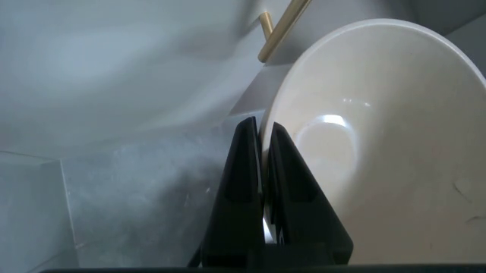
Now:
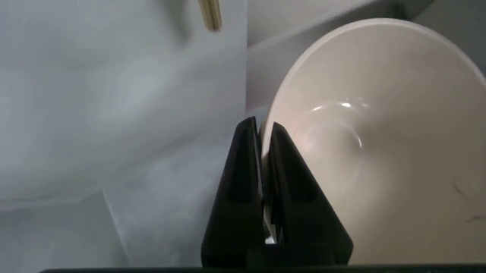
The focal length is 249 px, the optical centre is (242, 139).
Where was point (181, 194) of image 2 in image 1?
[143, 178]
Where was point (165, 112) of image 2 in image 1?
[173, 102]
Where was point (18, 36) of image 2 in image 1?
[139, 32]
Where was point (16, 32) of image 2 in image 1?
[140, 30]
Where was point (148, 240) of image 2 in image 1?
[99, 217]
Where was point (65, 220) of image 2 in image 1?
[20, 183]
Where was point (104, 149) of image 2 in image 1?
[104, 121]
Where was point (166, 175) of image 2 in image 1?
[131, 157]
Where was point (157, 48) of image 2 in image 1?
[208, 56]
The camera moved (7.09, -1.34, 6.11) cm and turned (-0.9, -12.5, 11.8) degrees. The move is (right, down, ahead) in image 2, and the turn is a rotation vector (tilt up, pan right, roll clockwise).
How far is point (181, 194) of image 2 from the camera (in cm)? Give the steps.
In image 1: (143, 178)
Lens distortion: small
With the camera's turn undone = (143, 178) rotated by (0.9, 12.5, -11.8) degrees = (210, 185)
Shift in x = 210 − 181 = 29 px
Pixels from centre = 210 − 242 = -32 px
Depth = (focal length × move right − pixels from centre × move ahead) / shift = (249 × 7.09 − (-32) × 6.11) / 29 = (1765.41 − (-195.52)) / 29 = 1960.93 / 29 = 67.6 cm
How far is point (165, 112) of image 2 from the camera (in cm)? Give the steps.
In image 1: (173, 102)
Lens distortion: small
With the camera's turn undone = (173, 102) rotated by (0.9, 12.5, -11.8) degrees = (222, 108)
Shift in x = 222 − 165 = 57 px
Pixels from centre = 222 − 242 = -20 px
Depth = (focal length × move right − pixels from centre × move ahead) / shift = (249 × 7.09 − (-20) × 6.11) / 57 = (1765.41 − (-122.2)) / 57 = 1887.61 / 57 = 33.1 cm
